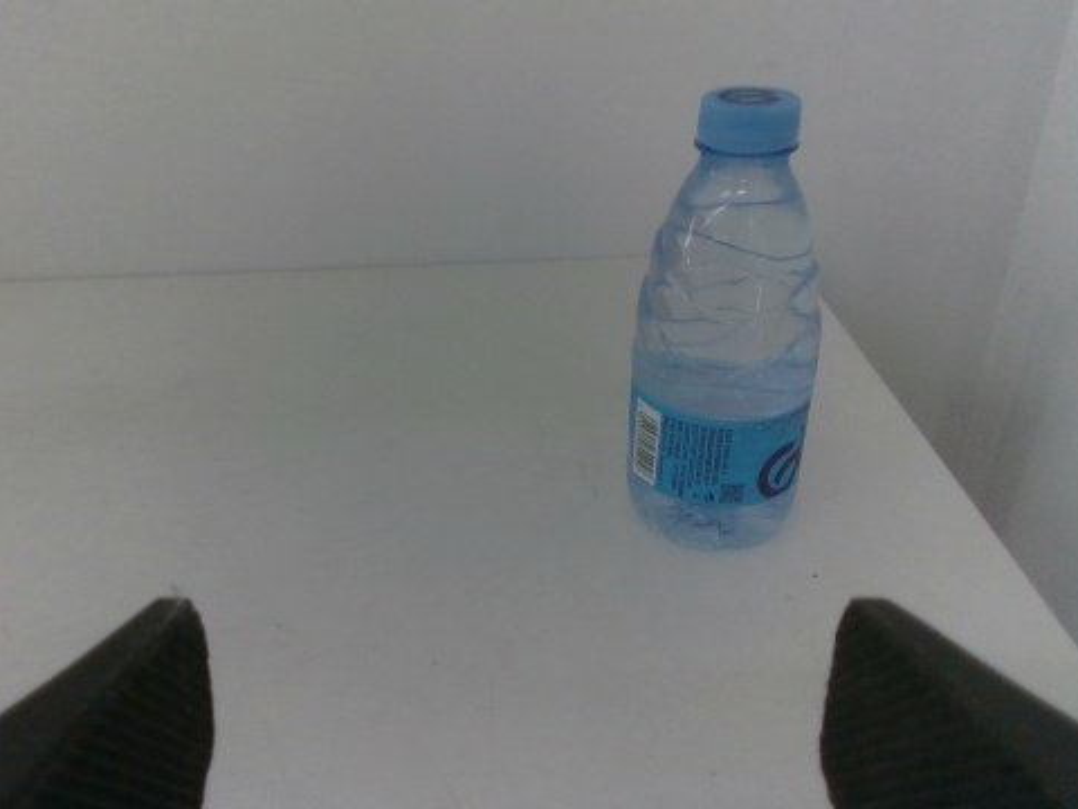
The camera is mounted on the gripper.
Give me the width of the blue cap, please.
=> 2.9 centimeters.
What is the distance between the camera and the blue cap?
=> 30.9 centimeters.
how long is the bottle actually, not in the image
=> 16.9 centimeters.
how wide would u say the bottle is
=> 6.2 centimeters.
